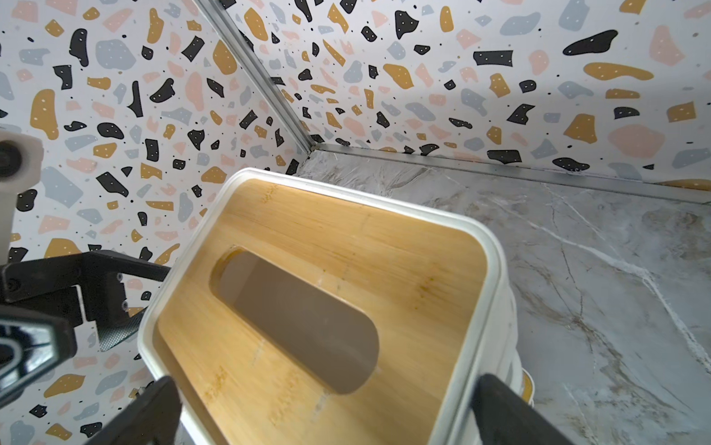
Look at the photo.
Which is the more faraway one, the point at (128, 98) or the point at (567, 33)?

the point at (128, 98)

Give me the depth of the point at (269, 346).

0.139 m

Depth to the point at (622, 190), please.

0.504 m

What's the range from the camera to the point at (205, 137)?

0.676 m

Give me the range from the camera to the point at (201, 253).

0.190 m

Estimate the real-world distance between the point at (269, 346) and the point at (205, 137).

0.667 m

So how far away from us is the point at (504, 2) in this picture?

0.394 m

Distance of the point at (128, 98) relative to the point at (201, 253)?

0.552 m

